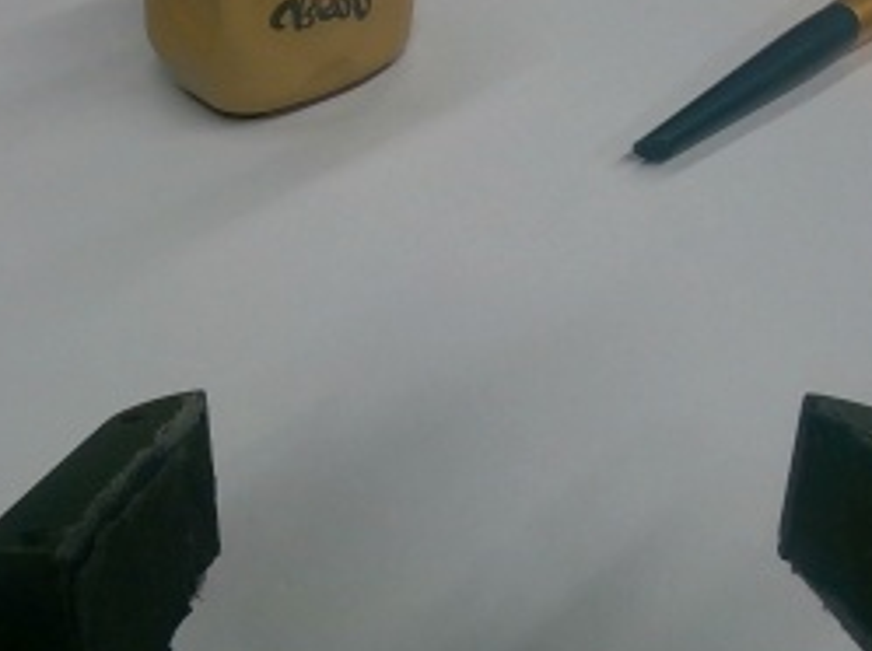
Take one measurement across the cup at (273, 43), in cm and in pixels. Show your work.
True size: about 7.8 cm
Edge pixels: (152, 43), (404, 43)
Size in the image = 404 - 152 = 252 px
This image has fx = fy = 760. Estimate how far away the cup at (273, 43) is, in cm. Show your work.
Distance from the camera = focal length * true size / size in the image = 760 * 7.8 / 252 = 23.5 cm
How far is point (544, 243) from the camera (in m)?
0.213
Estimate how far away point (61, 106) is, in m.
0.241
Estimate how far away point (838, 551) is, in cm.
8.7
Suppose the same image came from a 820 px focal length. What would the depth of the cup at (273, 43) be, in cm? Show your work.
Distance from the camera = focal length * true size / size in the image = 820 * 7.8 / 252 = 25.4 cm
